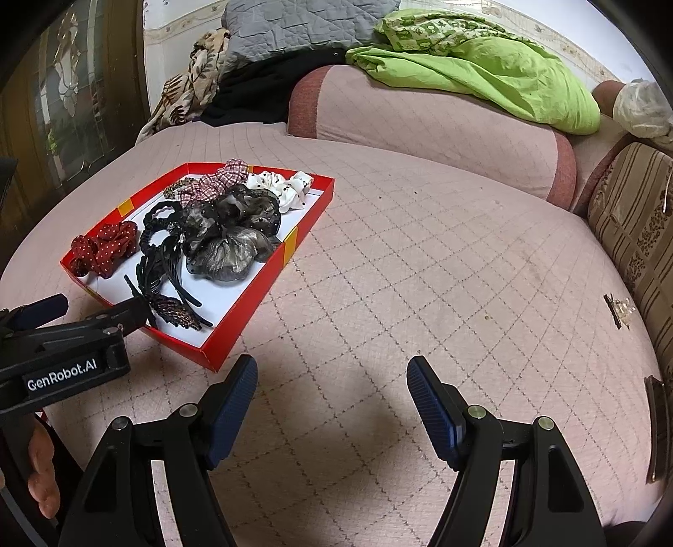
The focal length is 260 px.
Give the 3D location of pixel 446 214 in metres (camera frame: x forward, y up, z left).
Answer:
(0.324, 0.103, -0.157)

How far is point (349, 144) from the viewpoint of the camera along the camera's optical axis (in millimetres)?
522

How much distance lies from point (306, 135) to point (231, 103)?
0.285 meters

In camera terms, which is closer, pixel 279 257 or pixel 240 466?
pixel 240 466

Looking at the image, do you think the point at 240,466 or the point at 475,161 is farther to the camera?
the point at 475,161

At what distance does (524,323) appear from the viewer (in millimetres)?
203

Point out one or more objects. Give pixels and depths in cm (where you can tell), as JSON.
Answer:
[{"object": "flower scrunchie", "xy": [231, 240], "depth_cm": 19.5}, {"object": "small metallic clip", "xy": [618, 309]}, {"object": "tray", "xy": [269, 282], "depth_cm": 21.0}]

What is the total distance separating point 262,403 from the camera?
0.481ft

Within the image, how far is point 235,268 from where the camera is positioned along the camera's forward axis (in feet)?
0.629

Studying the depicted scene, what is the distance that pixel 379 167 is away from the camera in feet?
1.367

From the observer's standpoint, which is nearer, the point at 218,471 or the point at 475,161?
the point at 218,471

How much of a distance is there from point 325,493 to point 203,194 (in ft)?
0.922

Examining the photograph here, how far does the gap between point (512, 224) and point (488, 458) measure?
0.400m

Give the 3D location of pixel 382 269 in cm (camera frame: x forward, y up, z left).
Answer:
(24.3, 1.9, -4.7)

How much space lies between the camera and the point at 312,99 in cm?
51.7

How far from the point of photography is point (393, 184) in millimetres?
370

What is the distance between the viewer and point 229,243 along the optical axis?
19.4 centimetres

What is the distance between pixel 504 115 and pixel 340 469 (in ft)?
2.380
